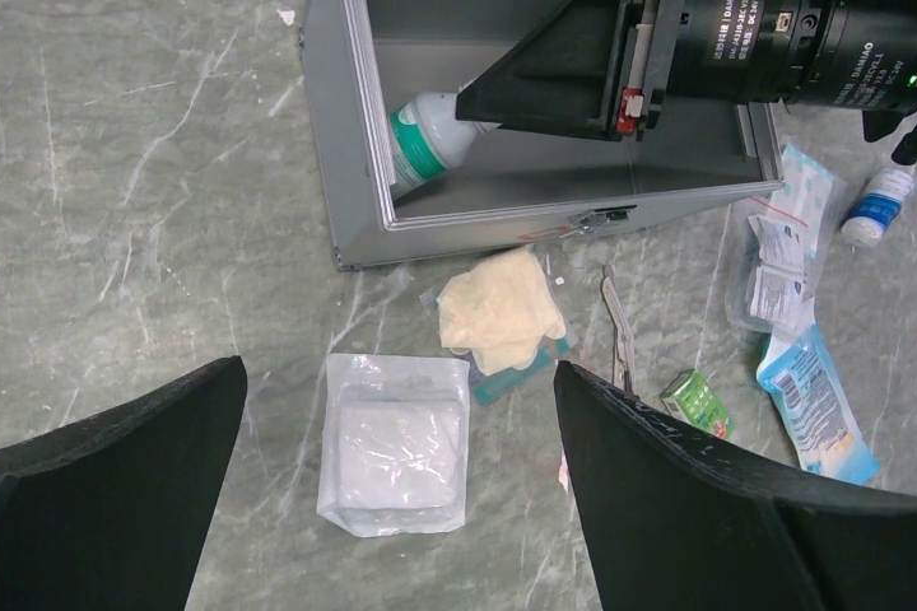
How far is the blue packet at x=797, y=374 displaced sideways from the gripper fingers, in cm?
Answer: It comes to 32.1cm right.
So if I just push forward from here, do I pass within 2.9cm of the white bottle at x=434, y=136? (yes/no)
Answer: no
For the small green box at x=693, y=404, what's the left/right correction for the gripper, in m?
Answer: About 0.211m right.
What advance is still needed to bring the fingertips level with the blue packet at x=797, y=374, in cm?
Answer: 16.8cm or so.
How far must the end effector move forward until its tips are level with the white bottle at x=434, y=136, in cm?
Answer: Estimated 17.7cm.
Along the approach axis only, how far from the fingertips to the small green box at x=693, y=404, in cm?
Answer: 12.6cm more.
